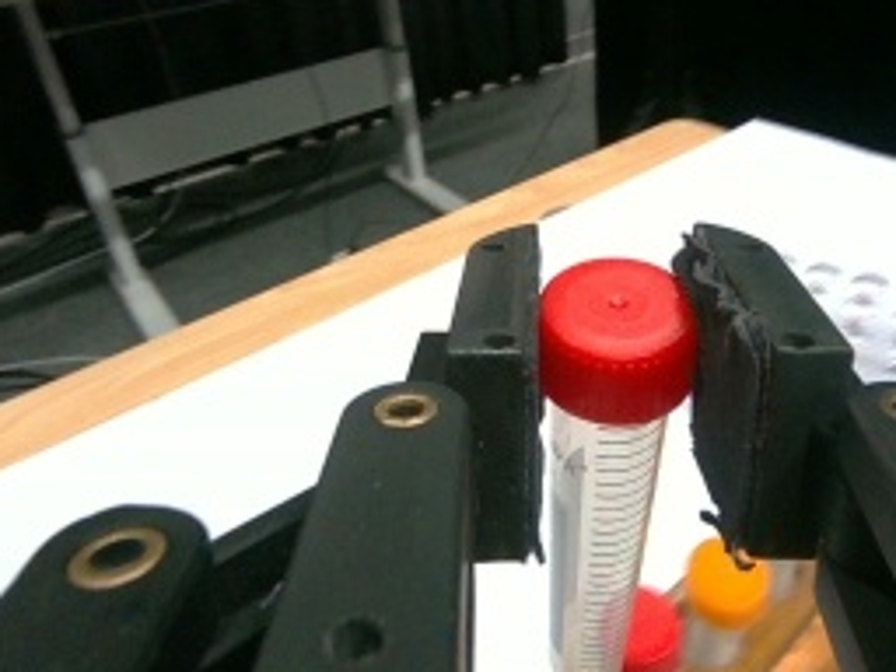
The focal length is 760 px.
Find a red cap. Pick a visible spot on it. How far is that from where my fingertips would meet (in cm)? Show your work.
Where the fingertips would meet: pixel (607, 317), depth ≈ 11.4 cm
Red cap: pixel (614, 337), depth ≈ 9.1 cm
Forward = object depth - fingertip depth = 9.1 - 11.4 = -2.3 cm
Right of the fingertips ≈ -0.1 cm
Down from the fingertips ≈ 0.1 cm
Total distance = √(forward² + right² + down²) = √((-2.3)² + (-0.1)² + 0.1²) = 2.3 cm
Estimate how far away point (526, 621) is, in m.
0.320
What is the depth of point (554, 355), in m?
0.093
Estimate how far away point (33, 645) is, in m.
0.049
